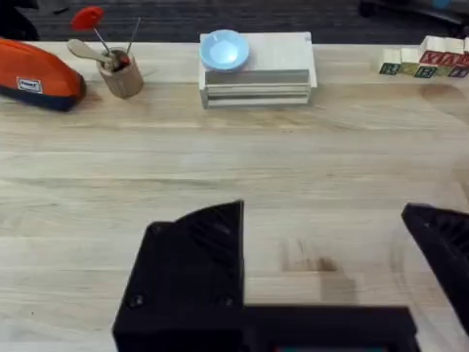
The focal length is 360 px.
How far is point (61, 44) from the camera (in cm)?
65.4
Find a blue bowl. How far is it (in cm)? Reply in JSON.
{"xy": [226, 49], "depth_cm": 57.0}
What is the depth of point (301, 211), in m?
0.532
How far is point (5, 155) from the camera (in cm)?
56.9
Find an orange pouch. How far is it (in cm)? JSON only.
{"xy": [9, 66], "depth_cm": 55.0}
